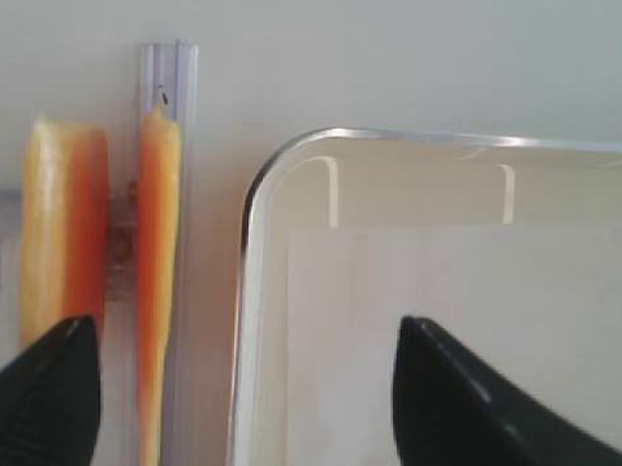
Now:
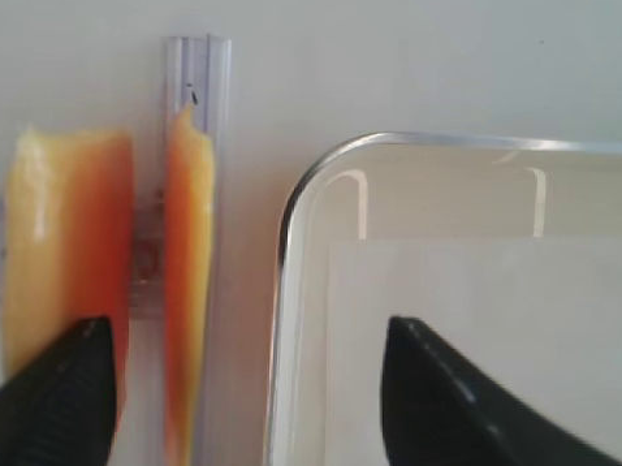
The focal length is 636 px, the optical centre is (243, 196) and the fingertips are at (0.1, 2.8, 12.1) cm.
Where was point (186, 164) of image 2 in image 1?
[159, 156]
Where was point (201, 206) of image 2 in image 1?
[172, 193]
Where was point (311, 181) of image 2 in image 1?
[271, 171]
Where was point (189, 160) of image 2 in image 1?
[162, 152]
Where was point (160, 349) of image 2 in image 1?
[133, 328]
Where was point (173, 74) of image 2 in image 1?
[145, 77]
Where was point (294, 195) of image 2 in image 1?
[255, 184]
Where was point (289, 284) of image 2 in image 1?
[251, 265]
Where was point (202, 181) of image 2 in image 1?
[173, 170]
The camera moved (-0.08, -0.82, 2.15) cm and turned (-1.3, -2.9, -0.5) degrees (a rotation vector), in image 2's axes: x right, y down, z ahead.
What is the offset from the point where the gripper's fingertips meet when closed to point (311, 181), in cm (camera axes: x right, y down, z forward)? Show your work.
Same point in image 1: (271, 171)
Lens distortion: small
With the camera's turn undone = (271, 171) rotated by (1.3, 2.9, 0.5) degrees = (304, 157)
Parallax in y = 157 - 181 = -24 px
Pixels from centre = 157 - 196 = -39 px
Depth = (focal length * move down - pixels from centre * move ahead) / parallax = (636 * (-0.82) - (-39) * 2.15) / (-24) = (-521.52 - (-83.85)) / (-24) = -437.67 / (-24) = 18.2 cm
Right of the camera = (x - centre x) * depth / focal length = (311 - 243) * 18.2 / 636 = 1.9 cm
Down from the camera = (y - centre y) * depth / focal length = (181 - 196) * 18.2 / 636 = -0.4 cm
Offset = (right, down, depth) - fingertips = (1.9, -0.4, 18.2) - (0.1, 2.8, 12.1) = (1.8, -3.2, 6.1) cm
Is that point where the fingertips would close? no
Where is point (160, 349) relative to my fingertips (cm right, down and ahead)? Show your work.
Same point in image 1: (133, 328)
Lens distortion: small
With the camera's turn undone = (133, 328) rotated by (1.3, 2.9, 0.5) degrees = (165, 311)
Parallax in y = 311 - 349 = -38 px
Pixels from centre = 311 - 196 = 115 px
Depth = (focal length * move down - pixels from centre * move ahead) / parallax = (636 * (-0.82) - 115 * 2.15) / (-38) = (-521.52 - 247.25) / (-38) = -768.77 / (-38) = 20.2 cm
Right of the camera = (x - centre x) * depth / focal length = (160 - 243) * 20.2 / 636 = -2.6 cm
Down from the camera = (y - centre y) * depth / focal length = (349 - 196) * 20.2 / 636 = 4.9 cm
Offset = (right, down, depth) - fingertips = (-2.6, 4.9, 20.2) - (0.1, 2.8, 12.1) = (-2.7, 2.1, 8.1) cm
Is that point where the fingertips would close? no
